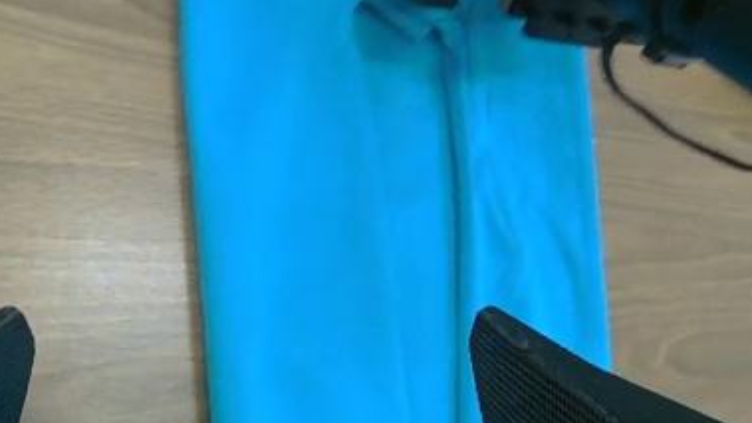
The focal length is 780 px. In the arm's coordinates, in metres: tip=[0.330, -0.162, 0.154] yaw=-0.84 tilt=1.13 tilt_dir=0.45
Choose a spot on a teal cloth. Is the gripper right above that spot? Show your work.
Teal cloth: at (395, 159)
Spot straight below the gripper: (53, 347)
Error right in the image: about 0.147 m
Error up in the image: about 0.086 m
Image right, in the arm's axes = (cos(yaw), sin(yaw)) = (cos(-0.84), sin(-0.84)) = (0.667, -0.745)
Image up, in the arm's axes = (-sin(yaw), cos(yaw)) = (0.745, 0.667)
Move = error right * image right + error up * image up = 0.147 * (0.667, -0.745) + 0.086 * (0.745, 0.667) = (0.162, -0.052) m
Goal = tip + move = (0.330, -0.162) + (0.162, -0.052) = (0.492, -0.214) m
Distance to move = sqrt(0.162^2 + (-0.052)^2) = 0.170 m
Lined up (within 0.02 m)? 0.170 >= 0.02, so no
